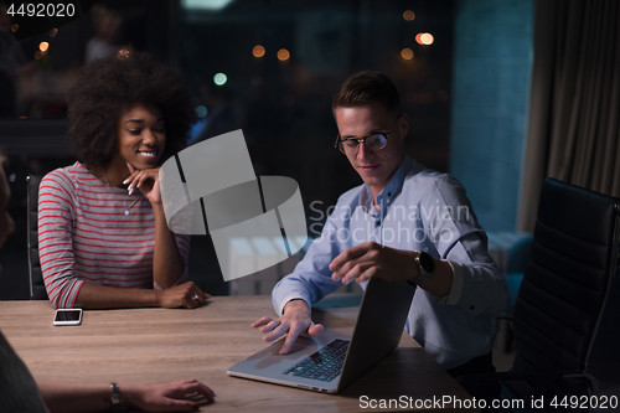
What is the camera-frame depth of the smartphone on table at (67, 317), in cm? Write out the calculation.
Edge pixels: (54, 317), (82, 317)
Physical size across the line of sight ≈ 7.5 cm
Apparent size = 82 − 54 = 28 px
Focal length ≈ 550 px
Distance from the camera = focal length × physical size / apparent size = 550 × 7.5 / 28 = 147.3 cm
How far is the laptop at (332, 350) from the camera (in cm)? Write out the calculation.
Edge pixels: (262, 381), (413, 287)
Physical size across the line of sight ≈ 36.9 cm
Apparent size = √((413 − 262)² + (381 − 287)²) = 178 px
Distance from the camera = focal length × physical size / apparent size = 550 × 36.9 / 178 = 114.0 cm
